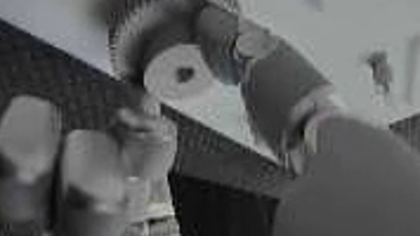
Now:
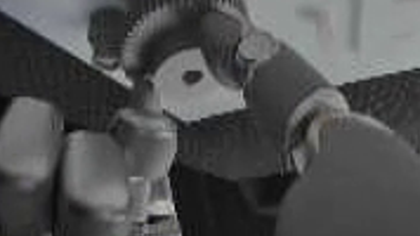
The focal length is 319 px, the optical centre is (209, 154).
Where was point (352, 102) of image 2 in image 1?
[405, 130]
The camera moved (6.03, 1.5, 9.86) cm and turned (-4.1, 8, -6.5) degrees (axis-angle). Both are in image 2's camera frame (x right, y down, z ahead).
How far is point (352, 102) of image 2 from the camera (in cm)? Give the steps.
Same point in image 1: (405, 130)
Lens distortion: too large to triangulate
Estimated depth ≈ 30.1 cm
